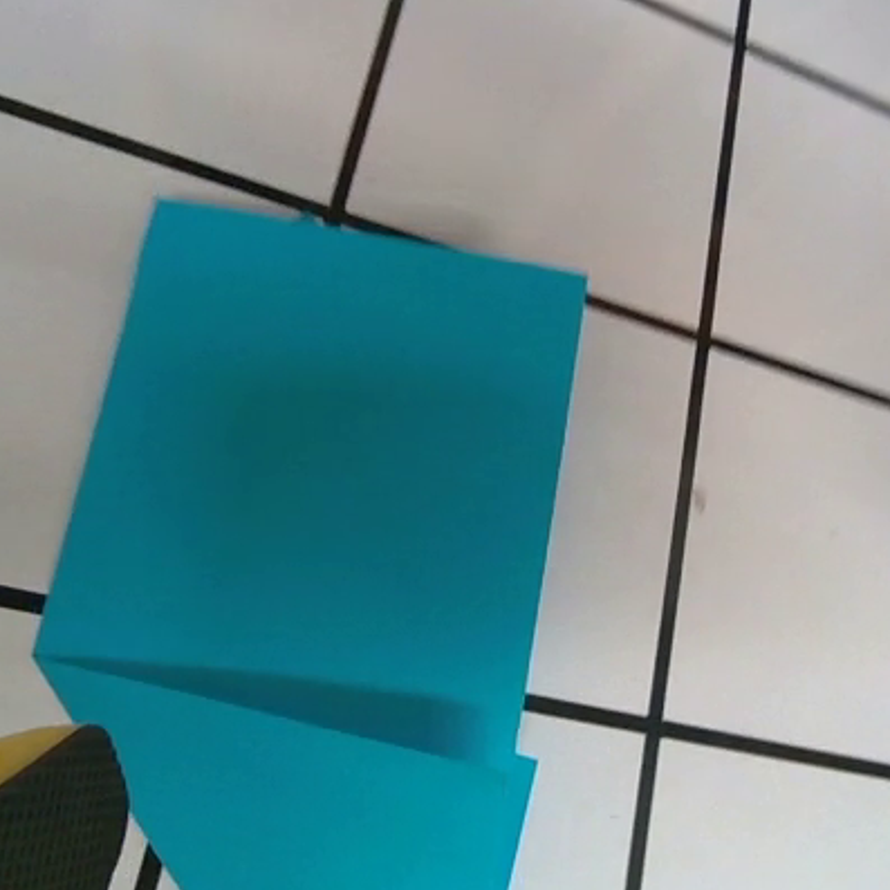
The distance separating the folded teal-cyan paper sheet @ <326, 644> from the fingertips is 0.091 m.
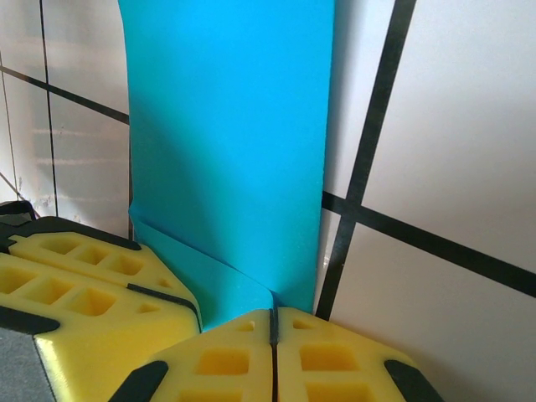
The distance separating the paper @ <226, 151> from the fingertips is 0.052 m.
